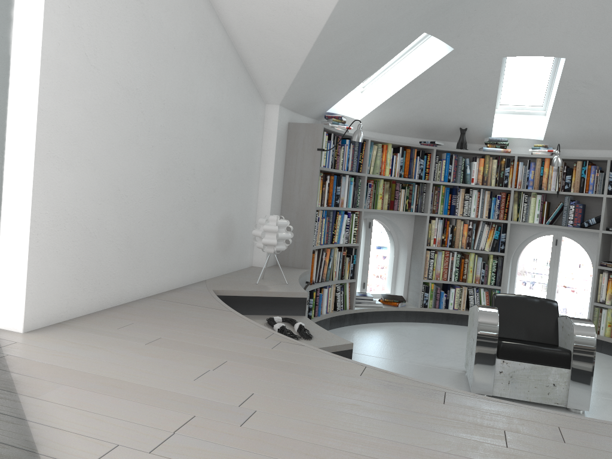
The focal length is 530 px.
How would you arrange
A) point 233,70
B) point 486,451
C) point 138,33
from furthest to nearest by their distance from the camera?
point 233,70 > point 138,33 > point 486,451

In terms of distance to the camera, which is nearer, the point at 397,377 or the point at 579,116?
the point at 397,377

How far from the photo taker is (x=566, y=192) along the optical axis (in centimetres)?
584

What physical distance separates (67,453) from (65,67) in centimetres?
174

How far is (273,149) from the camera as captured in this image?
477 cm

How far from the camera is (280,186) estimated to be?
498cm

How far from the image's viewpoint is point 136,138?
3.01 meters

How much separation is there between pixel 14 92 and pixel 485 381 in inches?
140

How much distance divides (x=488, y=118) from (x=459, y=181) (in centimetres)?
78

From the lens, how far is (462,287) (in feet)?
20.6

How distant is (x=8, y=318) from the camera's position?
2.38 m

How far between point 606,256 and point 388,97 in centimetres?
295

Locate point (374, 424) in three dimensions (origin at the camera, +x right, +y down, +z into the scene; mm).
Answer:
(226, 695, 1750)

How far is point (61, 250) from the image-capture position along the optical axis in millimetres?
2538

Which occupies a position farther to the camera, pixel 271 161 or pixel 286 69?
pixel 271 161

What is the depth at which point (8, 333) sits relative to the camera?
2.33 meters

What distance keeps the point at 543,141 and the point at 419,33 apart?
243cm

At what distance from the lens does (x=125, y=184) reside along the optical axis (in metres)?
2.96

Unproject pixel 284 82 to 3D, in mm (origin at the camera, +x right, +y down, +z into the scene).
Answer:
(-176, -1089, 4390)

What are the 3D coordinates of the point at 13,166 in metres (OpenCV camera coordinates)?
(-1.30, -0.21, 2.36)

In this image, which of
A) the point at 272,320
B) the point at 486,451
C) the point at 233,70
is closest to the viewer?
the point at 486,451

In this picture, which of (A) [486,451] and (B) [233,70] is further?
(B) [233,70]

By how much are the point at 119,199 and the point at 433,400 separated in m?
1.93
